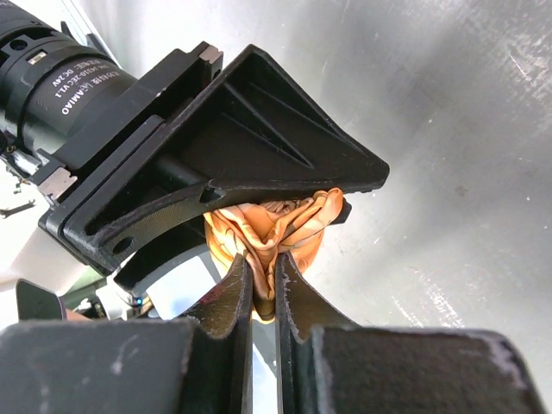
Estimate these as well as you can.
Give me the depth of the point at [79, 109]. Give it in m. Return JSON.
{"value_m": 0.124}

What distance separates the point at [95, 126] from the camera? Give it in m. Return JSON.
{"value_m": 0.111}

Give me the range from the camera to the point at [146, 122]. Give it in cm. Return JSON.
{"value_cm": 11.3}

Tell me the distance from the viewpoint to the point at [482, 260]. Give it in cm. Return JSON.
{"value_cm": 17.8}

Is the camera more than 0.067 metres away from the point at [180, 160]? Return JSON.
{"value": true}

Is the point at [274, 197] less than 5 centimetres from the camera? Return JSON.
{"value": false}

